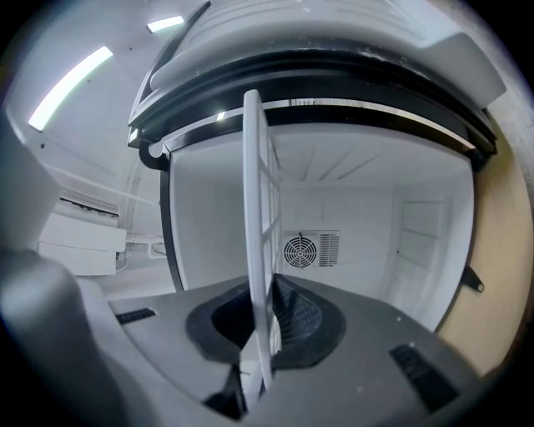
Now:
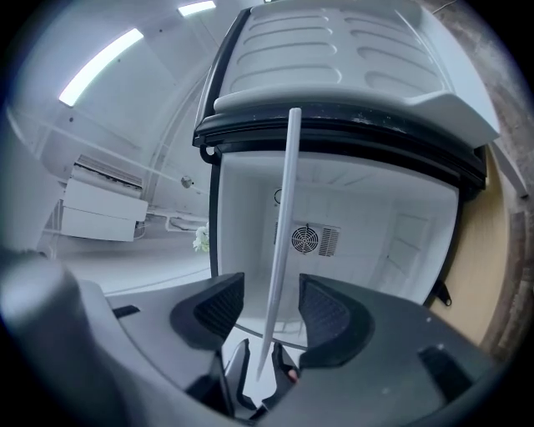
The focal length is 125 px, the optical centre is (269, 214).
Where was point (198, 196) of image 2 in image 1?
hidden
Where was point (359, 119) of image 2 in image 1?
moved
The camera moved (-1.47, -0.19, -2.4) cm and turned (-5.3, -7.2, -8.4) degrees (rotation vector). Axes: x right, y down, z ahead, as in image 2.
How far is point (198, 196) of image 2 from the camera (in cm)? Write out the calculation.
Match in image 1: hidden, so can't triangulate
Estimated depth ≈ 308.1 cm
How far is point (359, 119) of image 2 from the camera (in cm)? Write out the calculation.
Match in image 1: it moved, so can't triangulate
Estimated depth ≈ 7.8 cm
